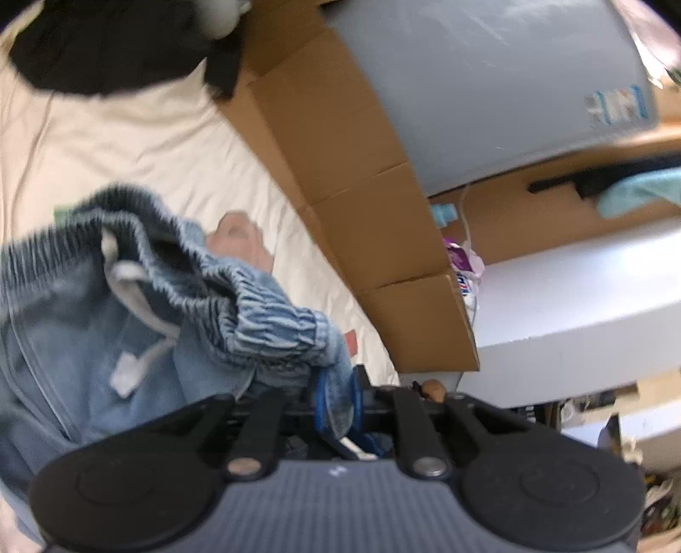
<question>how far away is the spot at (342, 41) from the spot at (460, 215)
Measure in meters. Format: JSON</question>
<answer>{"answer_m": 0.495}</answer>
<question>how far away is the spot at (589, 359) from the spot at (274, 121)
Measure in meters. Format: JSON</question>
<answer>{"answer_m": 0.765}</answer>
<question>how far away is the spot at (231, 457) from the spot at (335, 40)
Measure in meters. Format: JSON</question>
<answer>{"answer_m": 0.603}</answer>
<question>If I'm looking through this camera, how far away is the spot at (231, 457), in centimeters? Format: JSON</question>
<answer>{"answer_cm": 6.2}</answer>
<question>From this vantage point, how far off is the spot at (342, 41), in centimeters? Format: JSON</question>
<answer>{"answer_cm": 42.1}</answer>
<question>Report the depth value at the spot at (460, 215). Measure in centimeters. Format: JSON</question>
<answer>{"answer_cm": 72.5}</answer>
